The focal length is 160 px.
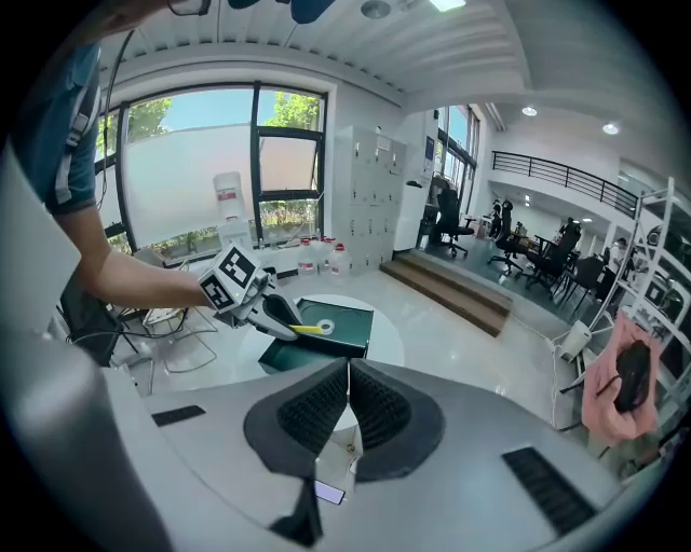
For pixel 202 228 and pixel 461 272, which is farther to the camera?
pixel 461 272

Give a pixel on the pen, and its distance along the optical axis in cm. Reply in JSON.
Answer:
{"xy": [309, 328], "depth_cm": 29.0}

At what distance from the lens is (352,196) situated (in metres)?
2.15

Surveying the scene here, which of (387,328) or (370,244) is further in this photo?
(370,244)

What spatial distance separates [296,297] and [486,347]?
7.944ft

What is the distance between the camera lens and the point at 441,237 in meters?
3.90

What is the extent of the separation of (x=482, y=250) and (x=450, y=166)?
3.26 meters

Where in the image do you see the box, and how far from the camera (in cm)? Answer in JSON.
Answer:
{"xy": [330, 332], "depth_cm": 45.8}

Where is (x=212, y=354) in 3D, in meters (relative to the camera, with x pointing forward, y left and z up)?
(1.249, 1.354, -0.795)

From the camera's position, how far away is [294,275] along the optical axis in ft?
8.87

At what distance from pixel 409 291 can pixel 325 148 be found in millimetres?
2734

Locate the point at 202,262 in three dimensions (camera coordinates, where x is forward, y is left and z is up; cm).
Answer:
(195.2, 217.1, 18.2)

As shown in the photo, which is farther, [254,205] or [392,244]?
[392,244]

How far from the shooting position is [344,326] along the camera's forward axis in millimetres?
480

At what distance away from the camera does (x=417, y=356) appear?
1408 millimetres

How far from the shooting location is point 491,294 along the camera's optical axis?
188.9cm

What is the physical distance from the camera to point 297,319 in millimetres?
312

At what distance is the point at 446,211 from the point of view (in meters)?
3.22

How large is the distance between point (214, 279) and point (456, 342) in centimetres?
204.3
